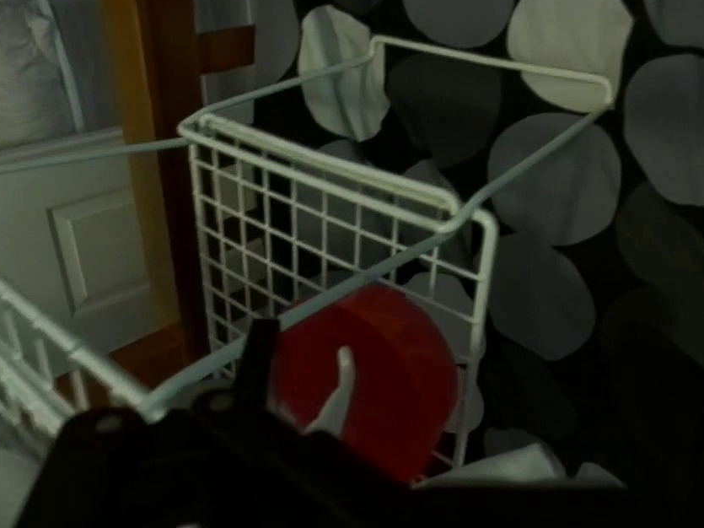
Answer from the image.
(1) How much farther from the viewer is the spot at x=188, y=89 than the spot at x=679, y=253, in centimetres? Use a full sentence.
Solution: Taking the spot at x=679, y=253 as the reference, the spot at x=188, y=89 is farther away by 17.3cm.
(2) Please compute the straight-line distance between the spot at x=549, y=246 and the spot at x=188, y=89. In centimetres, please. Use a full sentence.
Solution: The actual distance between the spot at x=549, y=246 and the spot at x=188, y=89 is close to 34.7cm.
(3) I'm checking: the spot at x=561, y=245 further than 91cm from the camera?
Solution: No.
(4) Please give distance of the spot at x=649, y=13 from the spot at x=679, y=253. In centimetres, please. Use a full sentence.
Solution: The real-world distance between the spot at x=649, y=13 and the spot at x=679, y=253 is approximately 14.4cm.
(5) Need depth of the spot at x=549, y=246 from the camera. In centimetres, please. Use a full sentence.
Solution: Seen from the camera, the spot at x=549, y=246 lies at a depth of 45.1cm.
